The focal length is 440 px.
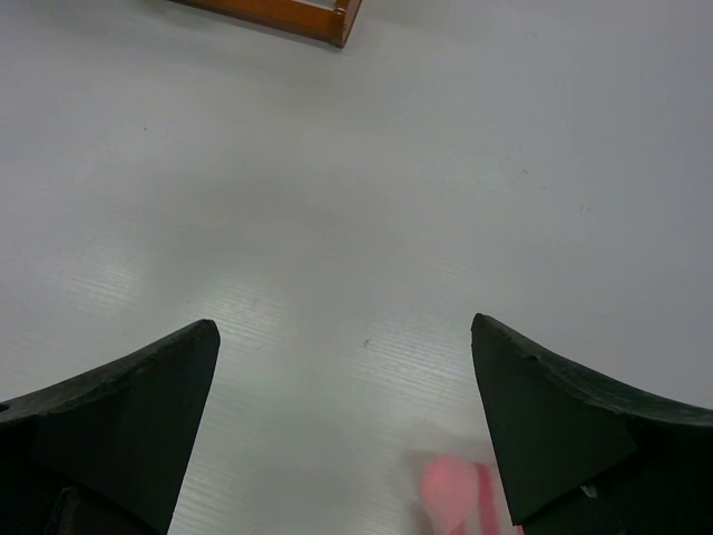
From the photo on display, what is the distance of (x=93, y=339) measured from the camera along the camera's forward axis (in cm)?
32.2

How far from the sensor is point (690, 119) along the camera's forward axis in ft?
1.296

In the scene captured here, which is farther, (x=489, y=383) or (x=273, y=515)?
(x=273, y=515)

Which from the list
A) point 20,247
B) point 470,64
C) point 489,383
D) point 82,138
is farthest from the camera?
point 470,64

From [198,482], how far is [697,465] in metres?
0.316

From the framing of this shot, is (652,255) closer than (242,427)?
No

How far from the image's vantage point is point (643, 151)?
0.384m

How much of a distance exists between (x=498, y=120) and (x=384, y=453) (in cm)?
29.0

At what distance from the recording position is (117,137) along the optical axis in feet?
1.199

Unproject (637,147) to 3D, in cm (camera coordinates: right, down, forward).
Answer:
(24.6, -10.9, 38.5)

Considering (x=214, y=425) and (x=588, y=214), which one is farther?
(x=588, y=214)

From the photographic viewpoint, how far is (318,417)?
12.39 inches

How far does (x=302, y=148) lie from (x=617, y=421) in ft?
1.118

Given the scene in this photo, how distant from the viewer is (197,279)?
0.337m

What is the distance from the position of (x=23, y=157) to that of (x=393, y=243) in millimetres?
311

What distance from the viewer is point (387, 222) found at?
356 mm

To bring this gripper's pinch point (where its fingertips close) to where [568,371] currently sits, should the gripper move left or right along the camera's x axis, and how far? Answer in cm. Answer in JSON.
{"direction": "right", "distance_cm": 5.0}

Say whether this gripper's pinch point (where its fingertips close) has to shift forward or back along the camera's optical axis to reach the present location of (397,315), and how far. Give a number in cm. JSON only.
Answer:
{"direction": "forward", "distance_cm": 18.7}

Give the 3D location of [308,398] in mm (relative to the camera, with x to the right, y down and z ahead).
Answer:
(-37, 92, 318)

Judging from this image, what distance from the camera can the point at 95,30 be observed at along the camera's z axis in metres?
0.392

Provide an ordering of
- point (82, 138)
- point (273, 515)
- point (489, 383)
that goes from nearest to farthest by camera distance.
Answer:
point (489, 383) < point (273, 515) < point (82, 138)

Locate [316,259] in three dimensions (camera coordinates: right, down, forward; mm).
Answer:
(-33, -9, 345)

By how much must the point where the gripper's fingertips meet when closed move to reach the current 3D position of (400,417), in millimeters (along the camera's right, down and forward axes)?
(35, 86, 168)

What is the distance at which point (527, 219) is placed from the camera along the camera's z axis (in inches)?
14.24

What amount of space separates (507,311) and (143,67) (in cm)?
37.3

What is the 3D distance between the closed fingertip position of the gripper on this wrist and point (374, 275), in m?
0.196

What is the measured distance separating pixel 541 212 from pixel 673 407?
31.6 centimetres
